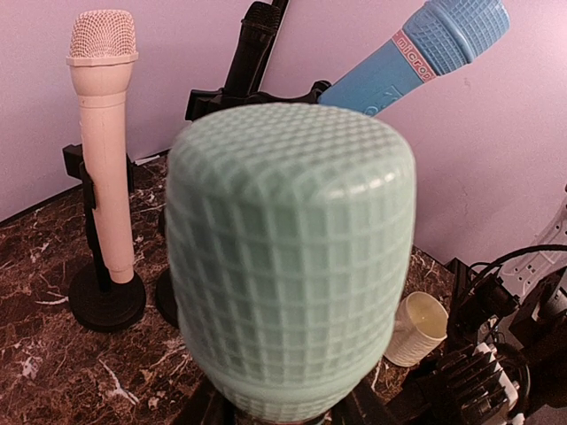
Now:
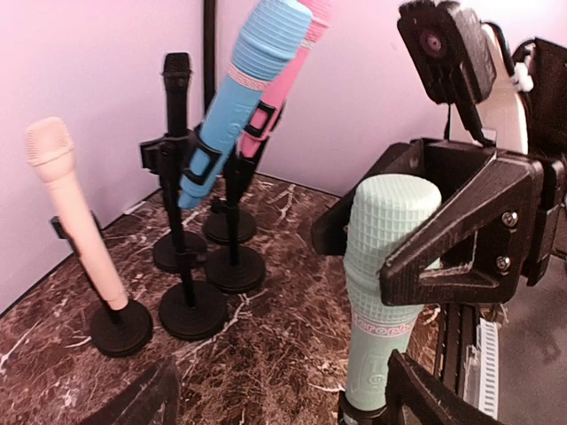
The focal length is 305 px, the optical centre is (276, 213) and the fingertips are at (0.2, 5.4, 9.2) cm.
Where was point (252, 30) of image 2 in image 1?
[455, 13]
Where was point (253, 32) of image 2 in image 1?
[456, 15]
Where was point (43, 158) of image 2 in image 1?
[93, 59]
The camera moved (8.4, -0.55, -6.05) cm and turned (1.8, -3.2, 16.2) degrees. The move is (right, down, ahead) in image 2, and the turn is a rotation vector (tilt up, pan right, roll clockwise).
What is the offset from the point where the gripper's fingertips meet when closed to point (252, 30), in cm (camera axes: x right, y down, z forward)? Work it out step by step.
Same point in image 1: (455, 13)
Lens distortion: too large to triangulate
Depth ≈ 17.9 cm
Right of the camera ≈ -1.6 cm
Down from the camera ≈ -12.3 cm
Offset = (right, down, depth) − fingertips = (-1.6, -12.3, 17.9) − (0.2, 5.4, 9.2) = (-1.8, -17.7, 8.7) cm
Between the fingers? no
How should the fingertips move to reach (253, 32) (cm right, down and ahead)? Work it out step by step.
Same point in image 1: (456, 15)
Lens distortion: too large to triangulate
Depth ≈ 18.0 cm
Right of the camera ≈ -1.5 cm
Down from the camera ≈ -12.2 cm
Offset = (right, down, depth) − fingertips = (-1.5, -12.2, 18.0) − (0.2, 5.4, 9.2) = (-1.7, -17.6, 8.8) cm
Between the fingers? no
